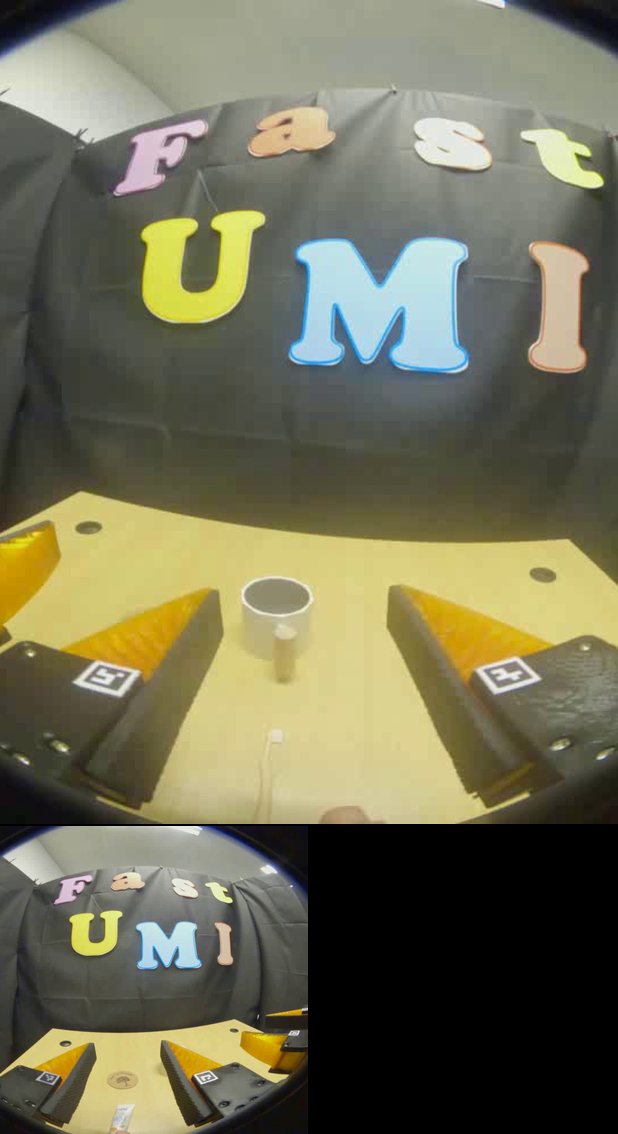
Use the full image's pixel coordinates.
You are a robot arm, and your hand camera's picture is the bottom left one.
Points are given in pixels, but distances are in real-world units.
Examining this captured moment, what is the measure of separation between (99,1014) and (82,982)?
25.1 cm

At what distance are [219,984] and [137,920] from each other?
0.753 meters

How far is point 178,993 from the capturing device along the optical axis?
86.5 centimetres

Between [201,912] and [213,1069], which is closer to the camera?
[213,1069]

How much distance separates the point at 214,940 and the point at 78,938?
947 millimetres

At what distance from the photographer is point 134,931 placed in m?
0.839

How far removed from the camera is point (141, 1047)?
0.536m

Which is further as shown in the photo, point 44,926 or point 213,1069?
point 44,926

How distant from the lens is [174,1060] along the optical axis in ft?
0.329

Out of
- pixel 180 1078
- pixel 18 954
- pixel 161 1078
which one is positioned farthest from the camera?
pixel 18 954

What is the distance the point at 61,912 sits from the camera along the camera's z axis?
0.755m

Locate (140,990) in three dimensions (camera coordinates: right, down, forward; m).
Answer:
(-0.084, 0.075, 0.829)

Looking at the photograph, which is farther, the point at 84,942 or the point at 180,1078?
the point at 84,942

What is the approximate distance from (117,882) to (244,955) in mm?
1223

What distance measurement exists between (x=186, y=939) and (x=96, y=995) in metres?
0.707

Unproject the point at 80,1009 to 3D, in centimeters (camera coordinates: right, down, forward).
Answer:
(-45.8, 21.5, 75.3)

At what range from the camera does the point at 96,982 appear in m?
0.784

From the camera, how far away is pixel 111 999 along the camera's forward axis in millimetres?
796

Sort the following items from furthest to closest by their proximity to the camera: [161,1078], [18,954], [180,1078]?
[18,954] > [161,1078] > [180,1078]

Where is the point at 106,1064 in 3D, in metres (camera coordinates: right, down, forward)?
(-0.153, 0.348, 0.382)

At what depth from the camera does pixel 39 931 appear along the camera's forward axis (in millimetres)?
713

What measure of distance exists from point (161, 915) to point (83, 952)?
1.985ft

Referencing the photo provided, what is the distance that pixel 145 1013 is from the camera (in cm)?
82.7
